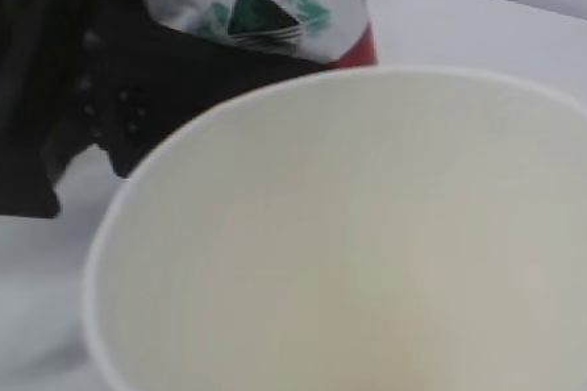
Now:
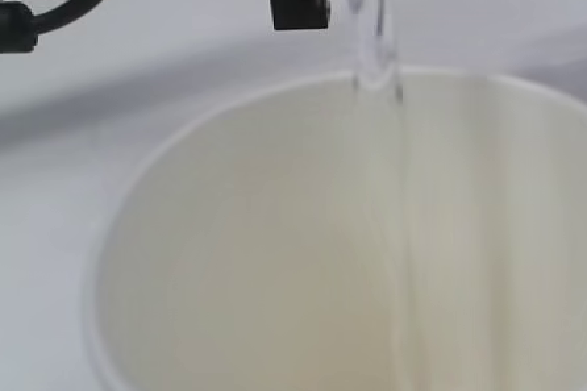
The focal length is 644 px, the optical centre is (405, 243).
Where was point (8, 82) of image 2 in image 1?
out of view
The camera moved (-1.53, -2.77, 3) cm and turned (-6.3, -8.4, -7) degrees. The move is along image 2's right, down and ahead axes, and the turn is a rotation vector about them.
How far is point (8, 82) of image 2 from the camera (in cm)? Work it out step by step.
Match in image 1: out of view, so can't triangulate
Estimated depth ≈ 45.7 cm
